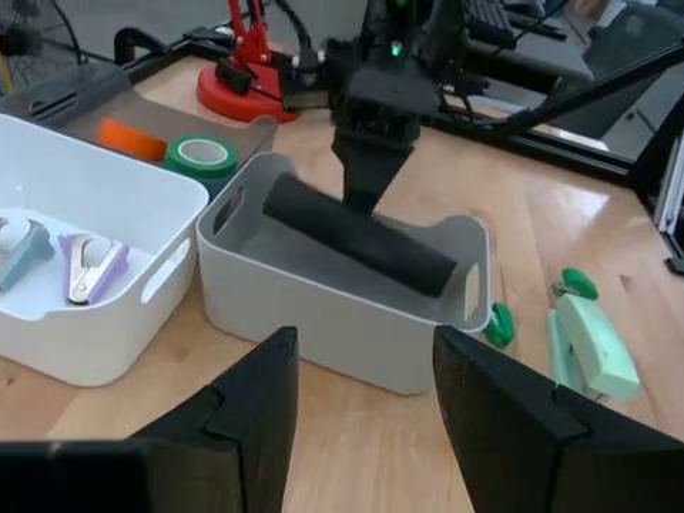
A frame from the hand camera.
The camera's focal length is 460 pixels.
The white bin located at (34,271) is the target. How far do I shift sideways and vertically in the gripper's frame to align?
Left by 21.9 centimeters, down by 6.5 centimeters.

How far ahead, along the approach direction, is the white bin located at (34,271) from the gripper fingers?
About 21.2 centimeters.

